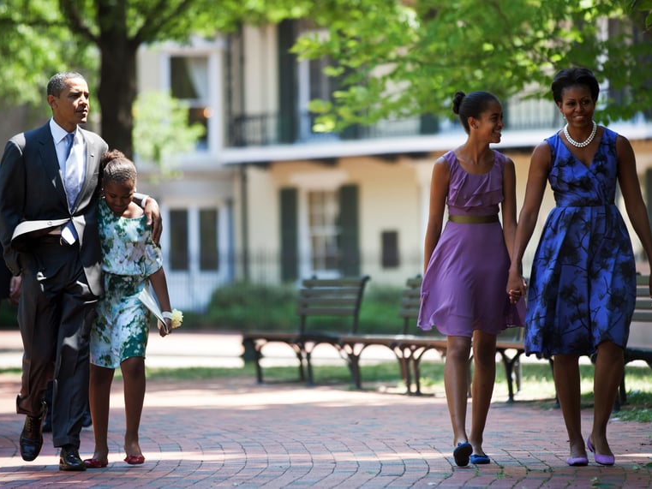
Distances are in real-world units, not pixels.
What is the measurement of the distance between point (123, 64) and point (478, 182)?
63.1ft

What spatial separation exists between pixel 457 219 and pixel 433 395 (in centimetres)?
841

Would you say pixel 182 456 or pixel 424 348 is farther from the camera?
pixel 424 348

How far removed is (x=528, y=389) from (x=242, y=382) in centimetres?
510

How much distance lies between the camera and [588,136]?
1180 centimetres

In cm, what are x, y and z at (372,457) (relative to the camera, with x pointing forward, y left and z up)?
(1274, -27, -123)

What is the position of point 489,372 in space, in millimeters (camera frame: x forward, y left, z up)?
(12037, -891, -700)

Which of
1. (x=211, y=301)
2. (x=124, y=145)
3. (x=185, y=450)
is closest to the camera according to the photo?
(x=185, y=450)

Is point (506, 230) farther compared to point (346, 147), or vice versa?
point (346, 147)

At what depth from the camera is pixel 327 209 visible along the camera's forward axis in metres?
56.0

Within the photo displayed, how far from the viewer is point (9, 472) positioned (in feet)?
40.6

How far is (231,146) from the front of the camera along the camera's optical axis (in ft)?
184

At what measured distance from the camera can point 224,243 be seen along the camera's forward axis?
58037 millimetres

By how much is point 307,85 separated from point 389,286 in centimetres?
906

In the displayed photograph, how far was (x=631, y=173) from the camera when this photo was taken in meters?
11.8

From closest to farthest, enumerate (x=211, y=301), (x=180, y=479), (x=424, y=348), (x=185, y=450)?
(x=180, y=479)
(x=185, y=450)
(x=424, y=348)
(x=211, y=301)

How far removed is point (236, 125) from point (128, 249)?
43687 millimetres

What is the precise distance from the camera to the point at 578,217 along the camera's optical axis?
461 inches

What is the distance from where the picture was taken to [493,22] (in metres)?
21.4

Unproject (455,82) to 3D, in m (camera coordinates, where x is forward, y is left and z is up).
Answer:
(22.98, -1.34, 1.68)

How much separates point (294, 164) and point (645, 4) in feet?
148

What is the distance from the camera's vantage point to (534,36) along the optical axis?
21.9 meters
